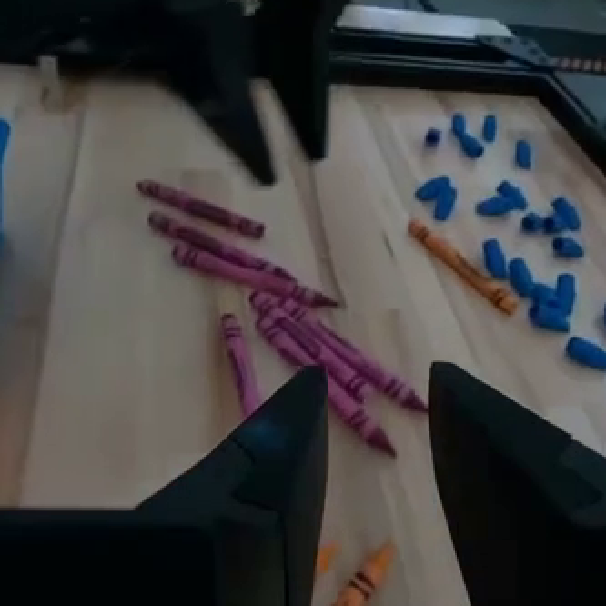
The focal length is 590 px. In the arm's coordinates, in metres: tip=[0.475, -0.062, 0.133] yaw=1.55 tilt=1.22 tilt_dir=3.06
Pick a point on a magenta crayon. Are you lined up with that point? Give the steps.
Magenta crayon: pixel (230, 324)
Going straight down, the gripper lands: below the picture
Offset right in the picture ≈ -0.034 m
Offset up in the picture ≈ 0.135 m
Picture right, in the arm's axes = (cos(yaw), sin(yaw)) = (cos(1.55), sin(1.55)) = (0.021, 1.000)
Picture up, in the arm's axes = (-sin(yaw), cos(yaw)) = (-1.000, 0.021)
Move = offset right * picture right + offset up * picture up = -0.034 * (0.021, 1.000) + 0.135 * (-1.000, 0.021) = (-0.136, -0.031) m
New position = tip + move = (0.475, -0.062) + (-0.136, -0.031) = (0.339, -0.093) m
Distance to move = sqrt((-0.136)^2 + (-0.031)^2) = 0.139 m
Lined up (within 0.02 m)? 0.139 >= 0.02, so no
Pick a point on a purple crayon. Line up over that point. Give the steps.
Purple crayon: pixel (190, 257)
Going straight down, the gripper lands: below the picture
Offset right in the picture ≈ -0.061 m
Offset up in the picture ≈ 0.180 m
Picture right, in the arm's axes = (cos(yaw), sin(yaw)) = (cos(1.55), sin(1.55)) = (0.021, 1.000)
Picture up, in the arm's axes = (-sin(yaw), cos(yaw)) = (-1.000, 0.021)
Move = offset right * picture right + offset up * picture up = -0.061 * (0.021, 1.000) + 0.180 * (-1.000, 0.021) = (-0.181, -0.057) m
New position = tip + move = (0.475, -0.062) + (-0.181, -0.057) = (0.294, -0.119) m
Distance to move = sqrt((-0.181)^2 + (-0.057)^2) = 0.190 m
Lined up before the move (within 0.02 m)? 0.190 >= 0.02, so no
